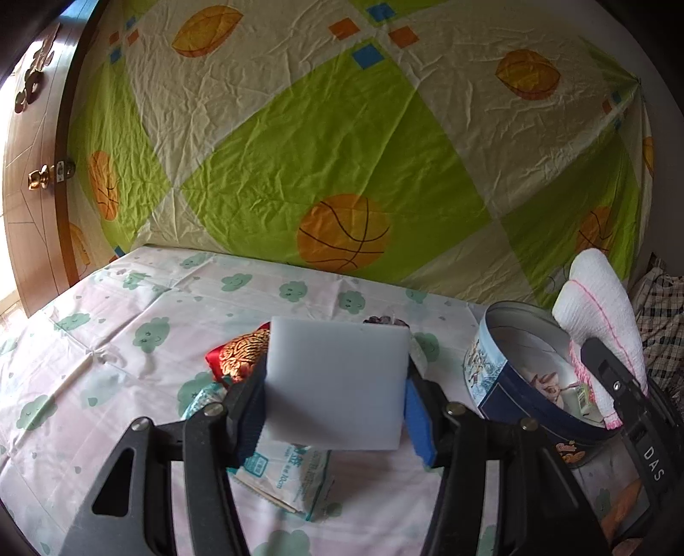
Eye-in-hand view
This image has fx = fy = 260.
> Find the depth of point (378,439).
about 94 millimeters
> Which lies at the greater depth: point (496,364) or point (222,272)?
point (222,272)
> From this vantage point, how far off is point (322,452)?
about 150 millimeters
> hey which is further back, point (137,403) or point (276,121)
point (276,121)
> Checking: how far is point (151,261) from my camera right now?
about 412 millimeters
